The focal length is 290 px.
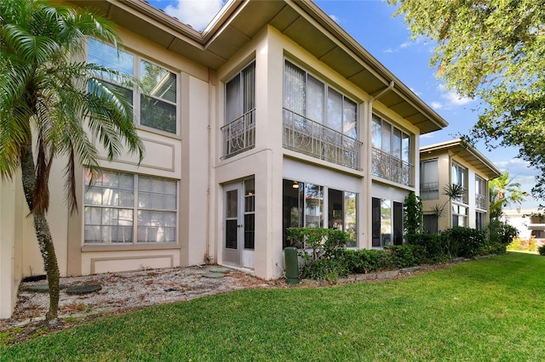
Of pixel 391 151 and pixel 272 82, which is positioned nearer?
pixel 272 82

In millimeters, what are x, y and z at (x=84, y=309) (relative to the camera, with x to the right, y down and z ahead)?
(-2957, 2032, 4602)

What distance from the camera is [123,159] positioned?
7688 mm

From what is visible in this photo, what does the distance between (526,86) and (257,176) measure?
7677mm

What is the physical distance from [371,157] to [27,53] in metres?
10.3

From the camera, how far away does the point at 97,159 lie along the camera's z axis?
7.04 metres

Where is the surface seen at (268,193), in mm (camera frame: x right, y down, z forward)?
(-95, 305, 7215)

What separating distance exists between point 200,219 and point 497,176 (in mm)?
26268

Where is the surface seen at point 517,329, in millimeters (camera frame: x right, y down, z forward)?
(3610, 2191, 4309)

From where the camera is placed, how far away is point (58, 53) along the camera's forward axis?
3625 mm

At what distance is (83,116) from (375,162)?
401 inches

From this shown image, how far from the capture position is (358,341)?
3.63 m

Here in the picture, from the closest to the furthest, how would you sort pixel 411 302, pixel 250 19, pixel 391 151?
pixel 411 302 < pixel 250 19 < pixel 391 151

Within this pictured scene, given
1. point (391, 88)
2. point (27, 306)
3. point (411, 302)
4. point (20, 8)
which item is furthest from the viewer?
point (391, 88)

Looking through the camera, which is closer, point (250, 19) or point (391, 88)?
point (250, 19)

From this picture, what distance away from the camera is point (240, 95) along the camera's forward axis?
885 centimetres

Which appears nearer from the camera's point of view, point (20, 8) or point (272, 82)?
point (20, 8)

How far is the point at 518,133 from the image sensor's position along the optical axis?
8.45 meters

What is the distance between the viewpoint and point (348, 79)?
402 inches

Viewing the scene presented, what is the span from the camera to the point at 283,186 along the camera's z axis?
7.89m

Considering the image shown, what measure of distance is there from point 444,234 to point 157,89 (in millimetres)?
12721

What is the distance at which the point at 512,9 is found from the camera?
6.67m

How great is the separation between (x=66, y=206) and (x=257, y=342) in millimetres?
5745
